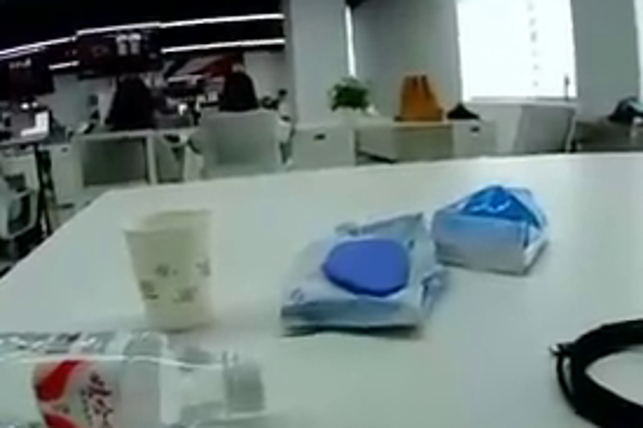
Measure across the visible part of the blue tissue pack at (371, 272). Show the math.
Actual size ~ 13.1 cm
Edges: (293, 276), (443, 270)
Size in the image = sqrt((443 - 293)**2 + (276 - 270)**2) = 150 px
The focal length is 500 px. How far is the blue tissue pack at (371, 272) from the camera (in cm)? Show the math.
Distance from the camera = focal length * actual size / size in the image = 500 * 13.1 / 150 = 43.7 cm
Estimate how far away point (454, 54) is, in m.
4.534
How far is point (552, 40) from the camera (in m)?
3.202
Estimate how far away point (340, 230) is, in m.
0.552
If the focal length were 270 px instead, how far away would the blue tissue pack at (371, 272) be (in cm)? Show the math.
Distance from the camera = focal length * actual size / size in the image = 270 * 13.1 / 150 = 23.6 cm
